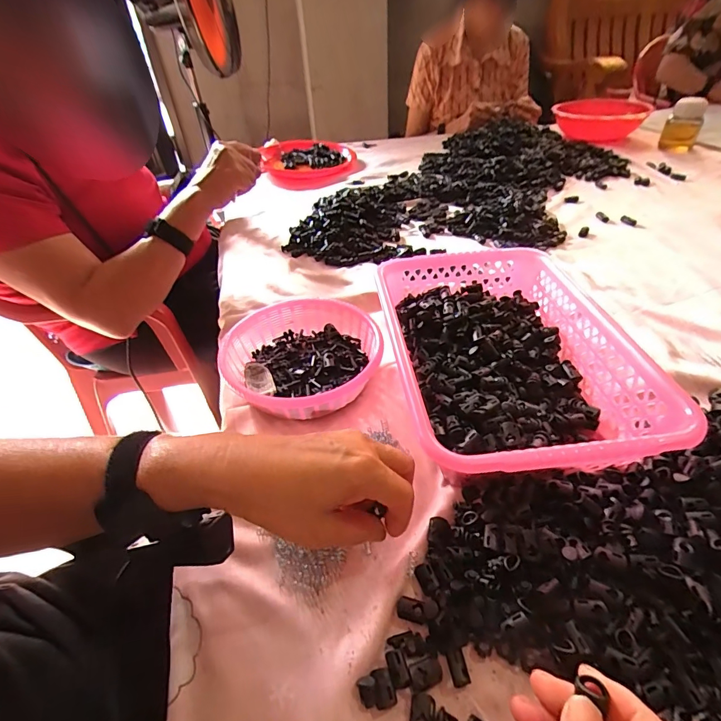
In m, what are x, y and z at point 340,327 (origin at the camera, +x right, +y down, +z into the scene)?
(-0.025, -0.040, 0.498)

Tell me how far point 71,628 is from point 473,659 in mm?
307

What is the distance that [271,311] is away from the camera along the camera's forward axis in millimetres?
483

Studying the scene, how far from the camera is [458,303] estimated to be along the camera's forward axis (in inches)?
18.54

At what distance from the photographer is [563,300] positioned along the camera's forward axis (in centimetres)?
46.0

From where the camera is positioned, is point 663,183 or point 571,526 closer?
point 571,526

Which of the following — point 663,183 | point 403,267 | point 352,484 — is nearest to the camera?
point 352,484

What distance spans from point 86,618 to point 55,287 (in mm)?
398

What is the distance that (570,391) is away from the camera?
40.9 cm

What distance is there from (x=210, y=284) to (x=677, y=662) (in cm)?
72.1

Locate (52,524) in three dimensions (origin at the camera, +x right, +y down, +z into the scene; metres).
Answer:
(-0.199, 0.106, 0.261)

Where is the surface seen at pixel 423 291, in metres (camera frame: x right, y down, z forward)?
(0.081, -0.089, 0.523)

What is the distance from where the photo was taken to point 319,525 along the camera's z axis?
0.807 ft

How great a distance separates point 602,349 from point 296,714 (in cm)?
38.8

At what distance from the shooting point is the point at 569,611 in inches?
10.37

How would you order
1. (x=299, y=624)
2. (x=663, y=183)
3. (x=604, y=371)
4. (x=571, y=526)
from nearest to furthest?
(x=299, y=624) < (x=571, y=526) < (x=604, y=371) < (x=663, y=183)

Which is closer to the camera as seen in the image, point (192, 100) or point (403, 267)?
point (403, 267)

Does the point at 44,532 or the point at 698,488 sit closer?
the point at 44,532

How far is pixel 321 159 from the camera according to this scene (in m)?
1.018

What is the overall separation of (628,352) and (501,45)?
129.8cm

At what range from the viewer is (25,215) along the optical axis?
1.654ft

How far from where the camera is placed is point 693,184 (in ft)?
2.766

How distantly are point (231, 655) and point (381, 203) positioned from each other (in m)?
0.729
